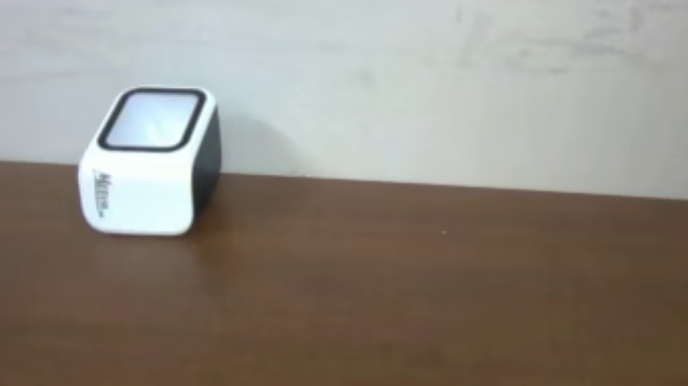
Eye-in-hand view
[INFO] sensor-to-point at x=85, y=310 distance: 45 centimetres
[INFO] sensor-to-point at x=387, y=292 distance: 46 centimetres
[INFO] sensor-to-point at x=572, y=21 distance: 56 centimetres
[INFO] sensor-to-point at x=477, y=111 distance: 60 centimetres
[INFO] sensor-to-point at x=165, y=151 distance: 53 centimetres
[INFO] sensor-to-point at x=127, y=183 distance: 53 centimetres
